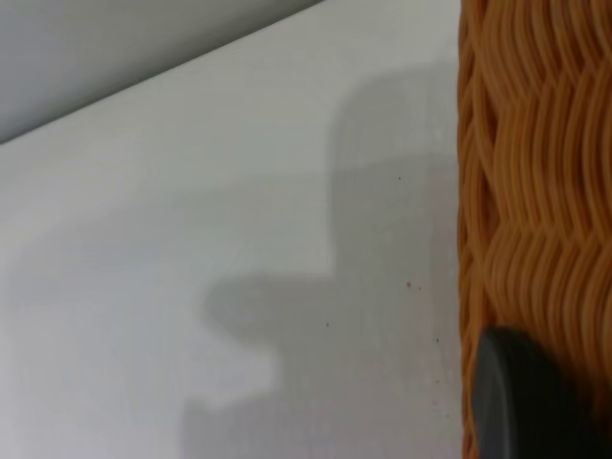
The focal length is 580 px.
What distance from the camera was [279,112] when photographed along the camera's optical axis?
1.039ft

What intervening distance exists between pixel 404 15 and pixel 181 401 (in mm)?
239

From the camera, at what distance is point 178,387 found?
0.941 ft

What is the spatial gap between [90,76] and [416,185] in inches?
7.84

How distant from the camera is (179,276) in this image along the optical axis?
298 mm

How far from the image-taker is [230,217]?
0.998 ft

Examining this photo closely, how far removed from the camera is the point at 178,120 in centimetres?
31.6

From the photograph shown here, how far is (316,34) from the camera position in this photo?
32.9 centimetres

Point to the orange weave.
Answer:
(535,191)

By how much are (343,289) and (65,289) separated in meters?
0.140

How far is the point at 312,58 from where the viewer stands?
32.4 centimetres

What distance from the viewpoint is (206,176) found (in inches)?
12.16

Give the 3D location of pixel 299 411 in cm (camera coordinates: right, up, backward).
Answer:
(-0.6, -8.5, -28.5)

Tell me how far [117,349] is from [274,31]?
190 millimetres

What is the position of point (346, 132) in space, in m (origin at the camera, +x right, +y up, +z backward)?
(0.018, 0.056, -0.314)
